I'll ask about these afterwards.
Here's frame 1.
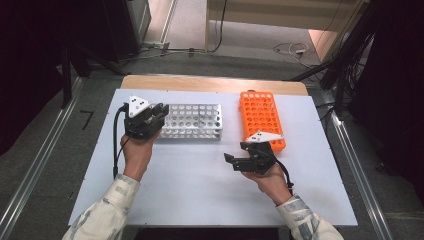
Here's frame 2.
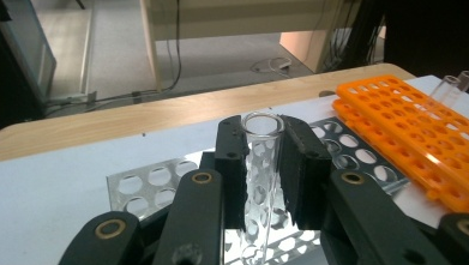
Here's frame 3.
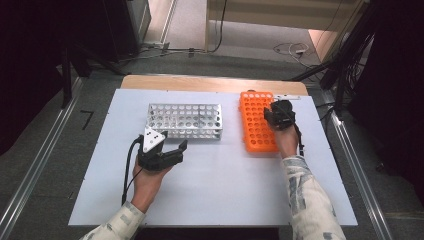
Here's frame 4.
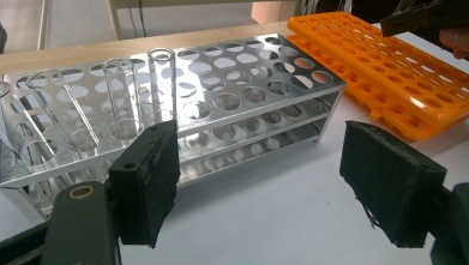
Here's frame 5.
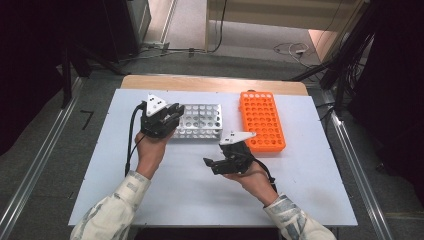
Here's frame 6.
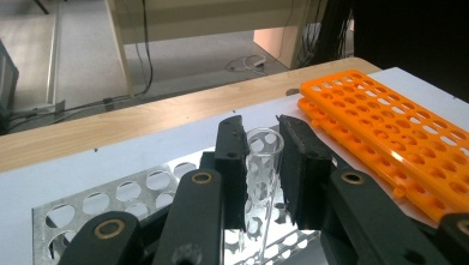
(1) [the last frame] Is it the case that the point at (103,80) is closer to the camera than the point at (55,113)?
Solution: No.
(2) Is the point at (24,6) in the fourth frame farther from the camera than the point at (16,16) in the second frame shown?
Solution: Yes.
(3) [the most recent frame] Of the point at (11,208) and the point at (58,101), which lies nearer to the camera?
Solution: The point at (11,208).
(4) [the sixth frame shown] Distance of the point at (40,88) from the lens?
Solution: 1.60 metres.
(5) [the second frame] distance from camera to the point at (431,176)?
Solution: 0.31 metres.
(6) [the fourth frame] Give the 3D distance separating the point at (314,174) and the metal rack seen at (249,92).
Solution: 0.10 metres.
